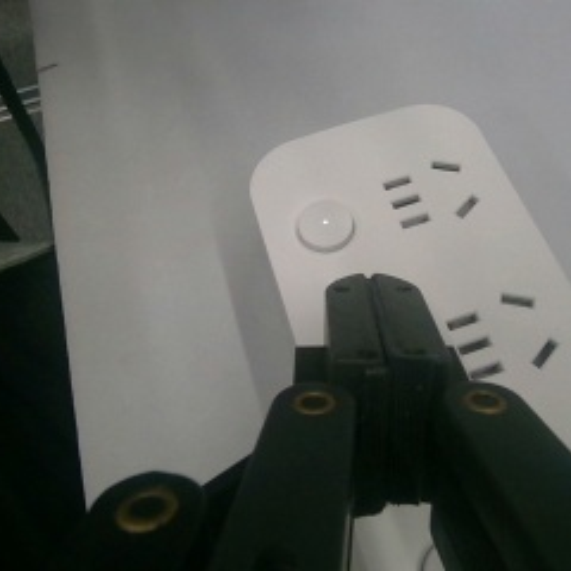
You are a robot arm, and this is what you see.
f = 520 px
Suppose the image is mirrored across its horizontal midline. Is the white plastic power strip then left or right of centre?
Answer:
right
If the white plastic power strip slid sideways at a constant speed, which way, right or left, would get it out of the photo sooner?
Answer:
right
